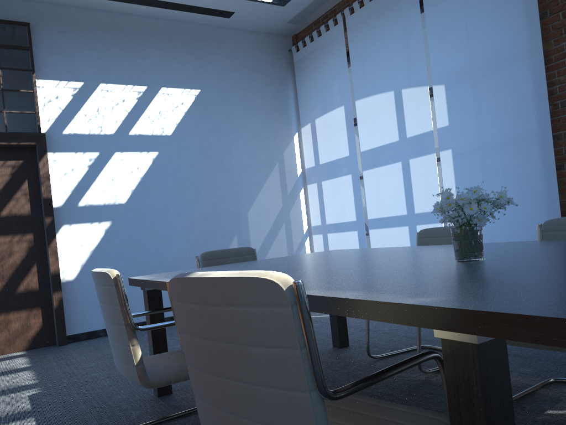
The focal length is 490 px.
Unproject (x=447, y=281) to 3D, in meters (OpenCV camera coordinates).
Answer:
(0.47, 0.14, 1.41)

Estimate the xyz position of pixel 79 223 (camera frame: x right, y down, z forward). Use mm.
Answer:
(-2418, -98, 5814)

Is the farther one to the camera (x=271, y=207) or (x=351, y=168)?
(x=271, y=207)

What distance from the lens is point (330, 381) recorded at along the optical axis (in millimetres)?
3220

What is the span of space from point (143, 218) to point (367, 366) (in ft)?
12.4

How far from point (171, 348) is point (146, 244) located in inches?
72.9

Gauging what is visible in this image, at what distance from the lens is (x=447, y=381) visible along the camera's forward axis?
1136 millimetres

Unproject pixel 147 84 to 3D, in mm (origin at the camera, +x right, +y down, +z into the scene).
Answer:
(-1749, -1909, 6340)

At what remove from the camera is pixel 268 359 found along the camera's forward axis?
43.2 inches

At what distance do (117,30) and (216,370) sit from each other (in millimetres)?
6026

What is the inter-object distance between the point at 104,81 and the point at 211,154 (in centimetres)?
161

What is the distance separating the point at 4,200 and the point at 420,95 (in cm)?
477

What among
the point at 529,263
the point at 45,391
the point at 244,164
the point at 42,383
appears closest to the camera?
the point at 529,263

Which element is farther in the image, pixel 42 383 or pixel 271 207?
pixel 271 207

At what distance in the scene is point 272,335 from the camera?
1072 millimetres

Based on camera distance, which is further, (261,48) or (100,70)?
(261,48)

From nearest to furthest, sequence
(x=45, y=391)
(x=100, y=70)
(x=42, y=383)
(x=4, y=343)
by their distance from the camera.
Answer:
(x=45, y=391) < (x=42, y=383) < (x=4, y=343) < (x=100, y=70)

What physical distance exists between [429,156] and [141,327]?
4035mm

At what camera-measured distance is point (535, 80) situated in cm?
428

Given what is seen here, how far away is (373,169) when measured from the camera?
20.1 ft

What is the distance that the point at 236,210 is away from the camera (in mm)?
6884

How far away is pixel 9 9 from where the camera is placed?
5.56 m

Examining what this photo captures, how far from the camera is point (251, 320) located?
1.11 m
